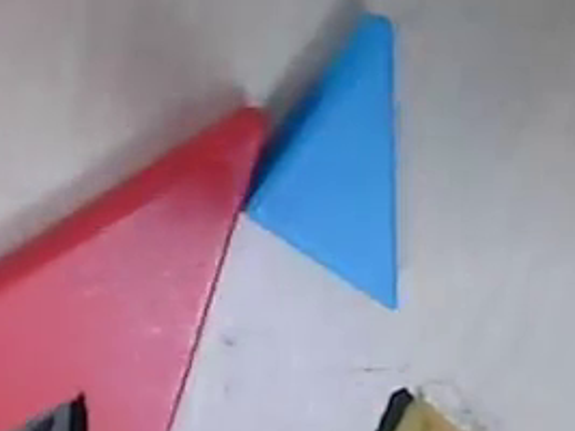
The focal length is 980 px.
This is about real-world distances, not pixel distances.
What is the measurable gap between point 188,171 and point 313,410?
0.187 ft

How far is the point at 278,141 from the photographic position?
15.5cm

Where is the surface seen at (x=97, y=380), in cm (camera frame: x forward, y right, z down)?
(15.7, -3.1, 2.7)

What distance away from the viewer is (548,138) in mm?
172

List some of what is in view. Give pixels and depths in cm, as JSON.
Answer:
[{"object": "red triangle", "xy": [89, 322], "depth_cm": 15.3}, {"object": "light blue triangle", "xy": [339, 171], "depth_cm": 15.7}]

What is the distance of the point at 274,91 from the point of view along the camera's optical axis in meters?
0.15

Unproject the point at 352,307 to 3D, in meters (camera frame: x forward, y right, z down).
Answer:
(0.173, 0.011, 0.016)

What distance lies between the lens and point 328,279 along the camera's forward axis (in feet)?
0.56

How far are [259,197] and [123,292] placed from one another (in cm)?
2.6

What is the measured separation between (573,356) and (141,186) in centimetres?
9.0

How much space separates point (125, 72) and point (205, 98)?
0.01 meters

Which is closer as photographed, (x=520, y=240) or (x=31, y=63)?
(x=31, y=63)

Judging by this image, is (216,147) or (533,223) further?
(533,223)

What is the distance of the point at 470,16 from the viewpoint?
0.16 m

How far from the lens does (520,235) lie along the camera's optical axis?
0.583 feet

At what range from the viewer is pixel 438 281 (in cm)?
17.6

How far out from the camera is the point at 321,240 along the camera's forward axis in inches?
6.32

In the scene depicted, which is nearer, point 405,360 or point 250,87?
point 250,87
